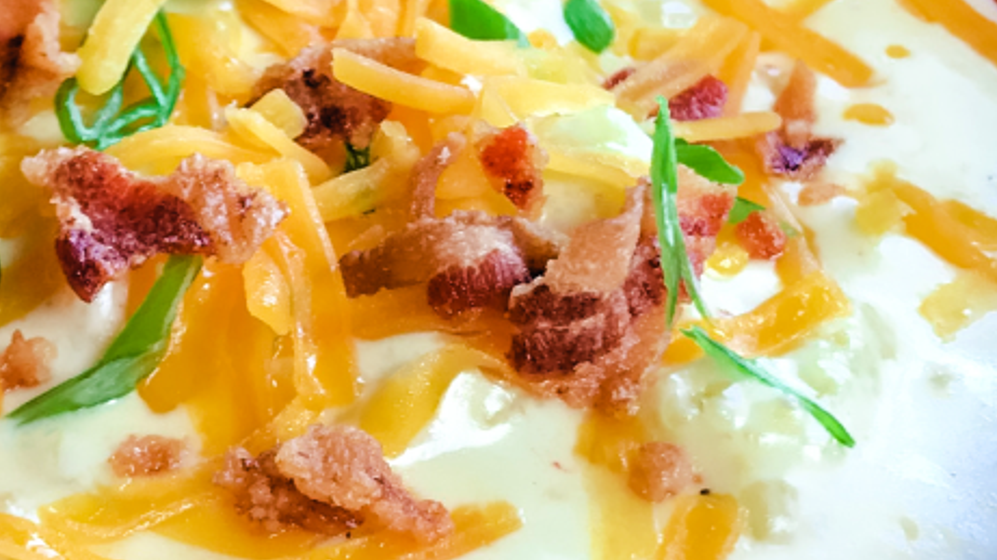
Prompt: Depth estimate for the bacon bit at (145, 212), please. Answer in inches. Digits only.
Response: 7.3

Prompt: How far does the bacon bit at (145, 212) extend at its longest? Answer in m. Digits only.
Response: 0.020

